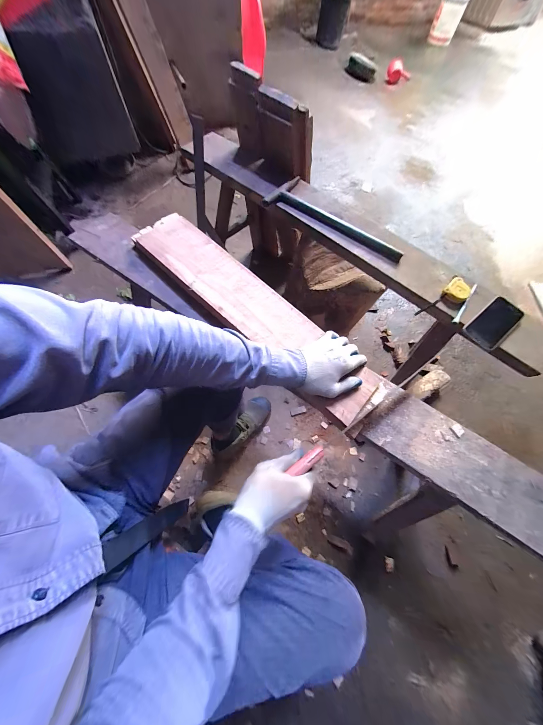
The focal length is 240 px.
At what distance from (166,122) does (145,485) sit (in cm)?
183.7

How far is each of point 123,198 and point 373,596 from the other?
2.19 meters

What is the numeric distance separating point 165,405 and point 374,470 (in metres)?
0.77

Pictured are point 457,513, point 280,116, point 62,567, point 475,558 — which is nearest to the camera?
point 62,567

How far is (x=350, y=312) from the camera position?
0.86 meters

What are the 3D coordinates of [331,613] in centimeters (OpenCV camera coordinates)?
(8.9, 37.1, 35.6)

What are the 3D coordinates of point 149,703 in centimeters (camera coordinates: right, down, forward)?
(-10.2, 28.3, 20.0)

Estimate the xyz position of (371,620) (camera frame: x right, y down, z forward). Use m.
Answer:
(0.317, 0.818, 0.762)

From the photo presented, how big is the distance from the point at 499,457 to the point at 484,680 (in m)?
0.80

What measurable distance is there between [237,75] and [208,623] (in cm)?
114.8

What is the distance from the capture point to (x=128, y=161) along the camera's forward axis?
131.1cm

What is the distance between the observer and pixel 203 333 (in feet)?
1.10

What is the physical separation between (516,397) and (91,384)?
4.726 ft

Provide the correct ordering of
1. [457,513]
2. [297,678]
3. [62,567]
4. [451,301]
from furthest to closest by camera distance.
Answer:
[457,513] → [451,301] → [297,678] → [62,567]

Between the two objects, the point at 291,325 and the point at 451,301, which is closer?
the point at 291,325

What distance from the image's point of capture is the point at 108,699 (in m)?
0.21

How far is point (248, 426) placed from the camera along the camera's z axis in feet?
2.60

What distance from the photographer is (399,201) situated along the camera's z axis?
1530 mm

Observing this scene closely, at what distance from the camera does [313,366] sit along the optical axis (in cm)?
40.8

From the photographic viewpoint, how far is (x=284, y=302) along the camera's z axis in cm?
52.1

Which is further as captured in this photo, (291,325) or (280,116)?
(280,116)

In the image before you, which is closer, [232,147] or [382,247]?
[382,247]

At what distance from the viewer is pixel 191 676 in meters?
0.22
